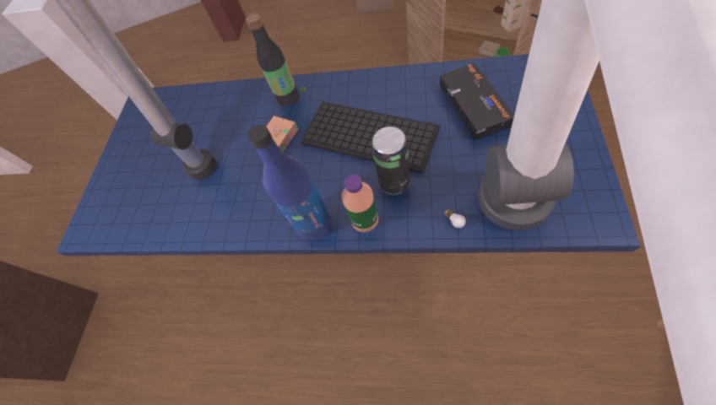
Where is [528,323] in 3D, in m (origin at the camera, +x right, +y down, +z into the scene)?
(0.644, 0.458, 1.378)

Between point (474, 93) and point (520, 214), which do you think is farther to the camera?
point (474, 93)

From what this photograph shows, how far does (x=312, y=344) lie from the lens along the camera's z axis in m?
1.463

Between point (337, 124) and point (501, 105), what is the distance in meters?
0.369

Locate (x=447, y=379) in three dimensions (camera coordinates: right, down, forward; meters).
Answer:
(0.326, 0.647, 1.332)

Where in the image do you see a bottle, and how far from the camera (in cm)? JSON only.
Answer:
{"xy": [360, 204], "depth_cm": 64.7}

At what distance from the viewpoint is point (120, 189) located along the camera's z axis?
0.897 metres

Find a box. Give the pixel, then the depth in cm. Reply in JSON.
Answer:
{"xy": [476, 101], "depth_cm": 81.1}

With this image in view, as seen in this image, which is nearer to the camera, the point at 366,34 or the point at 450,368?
the point at 450,368

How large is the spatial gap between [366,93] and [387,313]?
3.013ft

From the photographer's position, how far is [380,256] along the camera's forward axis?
1595 mm

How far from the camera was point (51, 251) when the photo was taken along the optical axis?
1.883 metres

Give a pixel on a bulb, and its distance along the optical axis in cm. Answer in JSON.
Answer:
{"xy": [456, 218], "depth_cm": 69.7}

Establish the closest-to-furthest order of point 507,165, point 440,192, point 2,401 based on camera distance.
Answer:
point 507,165
point 440,192
point 2,401

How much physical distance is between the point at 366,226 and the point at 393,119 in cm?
28.1

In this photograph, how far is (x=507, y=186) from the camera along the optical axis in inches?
23.61

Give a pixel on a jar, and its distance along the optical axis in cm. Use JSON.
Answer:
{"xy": [391, 159], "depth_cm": 65.7}

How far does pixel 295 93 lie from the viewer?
0.929 meters

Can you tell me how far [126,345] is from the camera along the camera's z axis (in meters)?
1.582

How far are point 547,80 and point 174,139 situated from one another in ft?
2.226

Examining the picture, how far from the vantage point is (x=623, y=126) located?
0.829 ft
